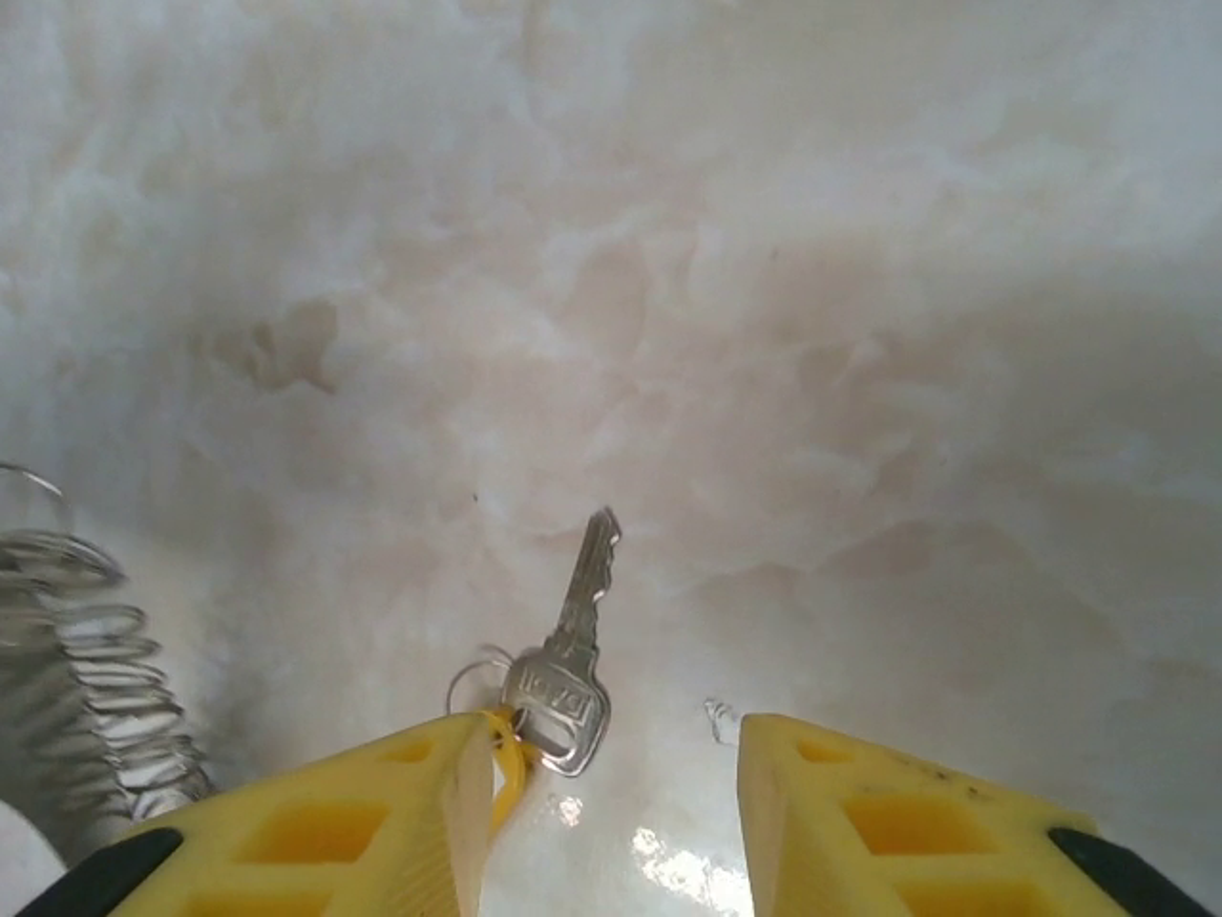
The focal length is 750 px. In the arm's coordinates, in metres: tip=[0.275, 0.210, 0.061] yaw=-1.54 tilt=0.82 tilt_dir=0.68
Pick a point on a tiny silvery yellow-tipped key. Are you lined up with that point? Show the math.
Tiny silvery yellow-tipped key: pixel (571, 667)
Spot straight below the gripper: (763, 703)
Error right in the picture ≈ -0.041 m
Error up in the picture ≈ 0.004 m
Picture right, in the arm's axes = (cos(yaw), sin(yaw)) = (cos(-1.54), sin(-1.54)) = (0.031, -1.000)
Picture up, in the arm's axes = (-sin(yaw), cos(yaw)) = (1.000, 0.031)
Move = error right × picture right + error up × picture up = -0.041 × (0.031, -1.000) + 0.004 × (1.000, 0.031) = (0.003, 0.041) m
New position = tip + move = (0.275, 0.210) + (0.003, 0.041) = (0.278, 0.251) m
Distance to move = √(0.003² + 0.041²) = 0.041 m
Lined up (within 0.02 m)? 0.041 ≥ 0.02, so no
